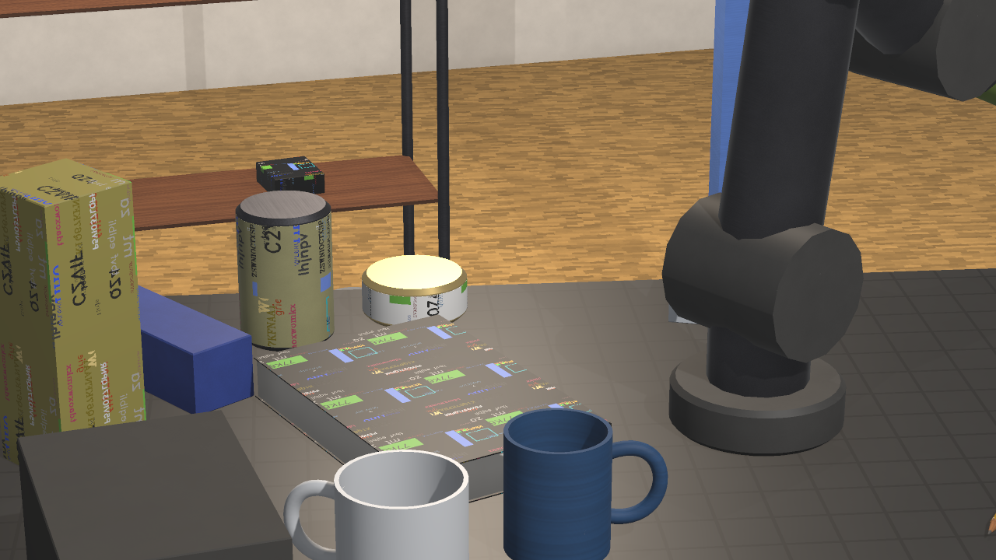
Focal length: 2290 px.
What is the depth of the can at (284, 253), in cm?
179.7
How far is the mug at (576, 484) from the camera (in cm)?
148.0
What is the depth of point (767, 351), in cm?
160.0
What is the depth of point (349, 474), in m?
1.412
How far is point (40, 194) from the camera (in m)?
1.501
